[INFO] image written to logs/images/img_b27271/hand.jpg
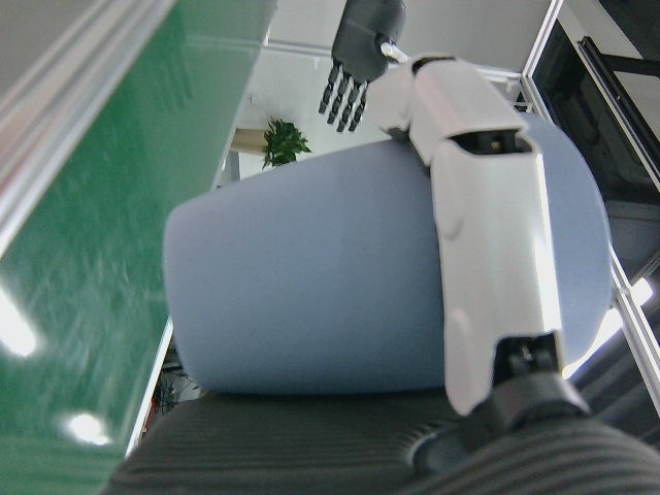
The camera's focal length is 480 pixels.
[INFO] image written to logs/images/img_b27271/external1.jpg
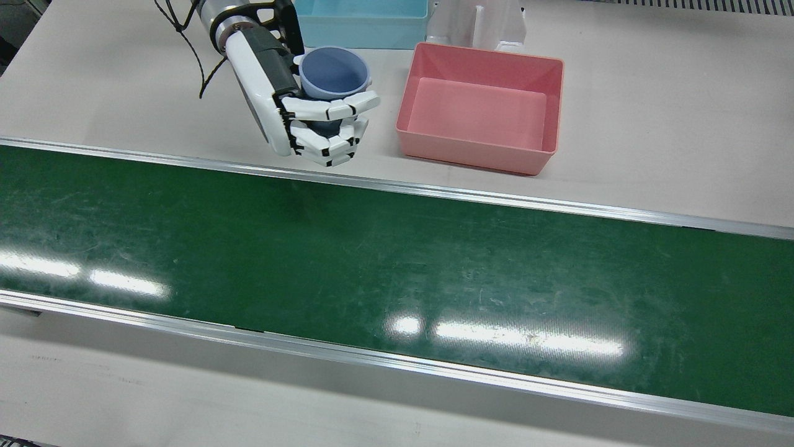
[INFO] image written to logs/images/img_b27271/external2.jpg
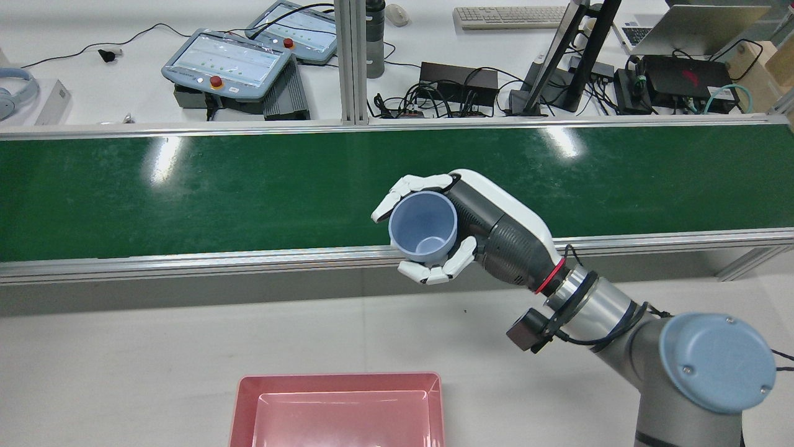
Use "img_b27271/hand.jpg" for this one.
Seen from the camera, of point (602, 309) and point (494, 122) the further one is point (602, 309).
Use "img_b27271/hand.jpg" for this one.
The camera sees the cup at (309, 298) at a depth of 12.3cm.
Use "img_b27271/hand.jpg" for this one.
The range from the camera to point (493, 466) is 7.7cm.
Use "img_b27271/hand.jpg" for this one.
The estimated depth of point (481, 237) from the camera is 9.6cm.
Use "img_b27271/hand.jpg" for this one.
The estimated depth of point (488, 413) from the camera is 8.6cm.
